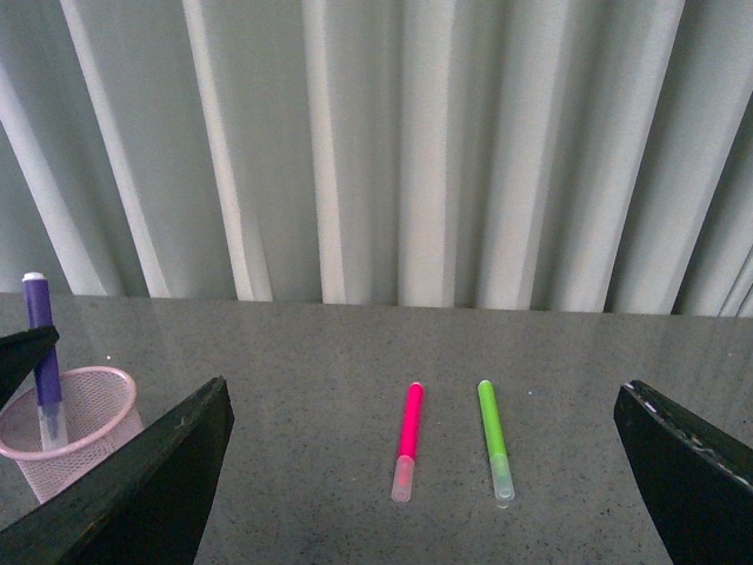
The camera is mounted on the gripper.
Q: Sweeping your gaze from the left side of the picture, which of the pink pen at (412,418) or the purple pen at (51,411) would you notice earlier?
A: the purple pen
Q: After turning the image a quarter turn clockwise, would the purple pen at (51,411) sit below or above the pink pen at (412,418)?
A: above
